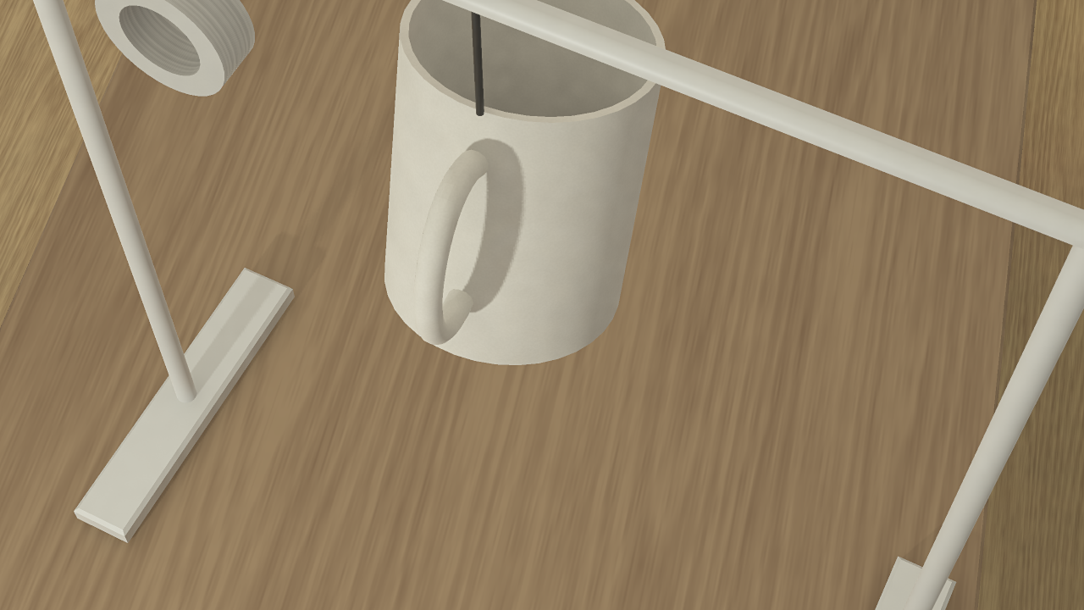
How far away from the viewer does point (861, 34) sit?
3.429ft

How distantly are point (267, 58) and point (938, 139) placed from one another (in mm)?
391

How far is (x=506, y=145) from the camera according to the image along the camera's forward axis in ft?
1.903

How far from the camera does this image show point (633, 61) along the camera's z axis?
0.509 metres

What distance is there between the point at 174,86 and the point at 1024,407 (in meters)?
0.306

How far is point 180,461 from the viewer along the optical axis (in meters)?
0.892

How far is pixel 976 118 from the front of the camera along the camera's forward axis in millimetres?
1013

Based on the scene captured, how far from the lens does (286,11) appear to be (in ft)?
3.456

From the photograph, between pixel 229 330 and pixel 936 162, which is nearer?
pixel 936 162

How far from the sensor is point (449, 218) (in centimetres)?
57.1

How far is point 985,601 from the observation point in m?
1.793

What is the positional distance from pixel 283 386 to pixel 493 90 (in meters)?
0.300

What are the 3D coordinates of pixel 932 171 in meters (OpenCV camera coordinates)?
(0.108, -0.037, 0.487)

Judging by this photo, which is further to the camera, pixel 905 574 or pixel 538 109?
pixel 905 574

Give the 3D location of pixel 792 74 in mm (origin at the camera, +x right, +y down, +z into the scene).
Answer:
(146, -134, 1029)

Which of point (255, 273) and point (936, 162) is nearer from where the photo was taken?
point (936, 162)

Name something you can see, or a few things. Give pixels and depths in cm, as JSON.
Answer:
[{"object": "mug", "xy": [513, 183], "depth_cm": 59.1}]

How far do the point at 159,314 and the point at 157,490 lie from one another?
4.00 inches
